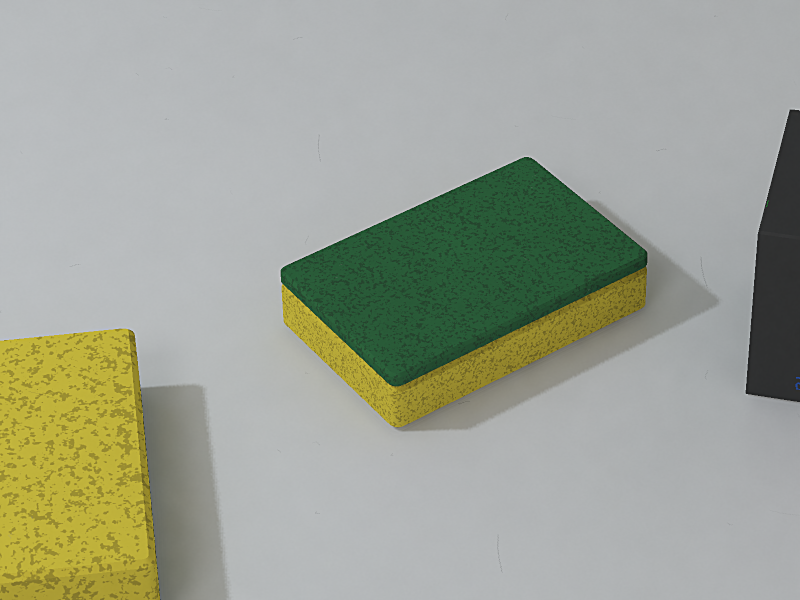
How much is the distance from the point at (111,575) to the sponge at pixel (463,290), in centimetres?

17.4 centimeters

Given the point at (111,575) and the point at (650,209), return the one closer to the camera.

the point at (111,575)

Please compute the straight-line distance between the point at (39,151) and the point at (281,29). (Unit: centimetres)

11.9 centimeters

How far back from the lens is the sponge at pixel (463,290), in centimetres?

99.7 centimeters

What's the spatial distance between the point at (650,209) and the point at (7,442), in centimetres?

26.9 centimeters

